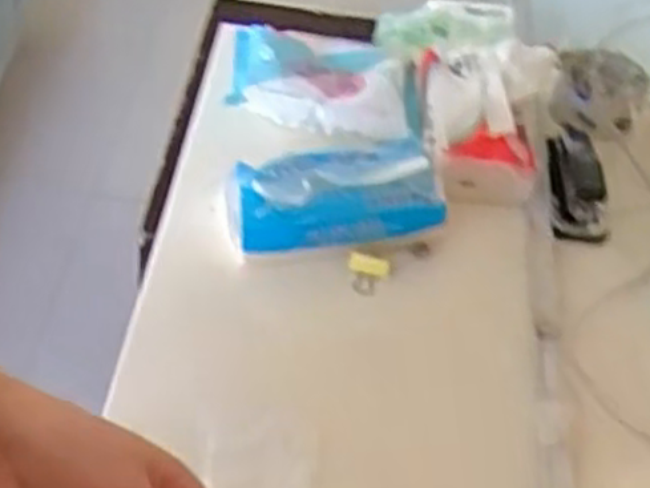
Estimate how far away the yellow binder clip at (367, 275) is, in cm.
80.5
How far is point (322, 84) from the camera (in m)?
0.922
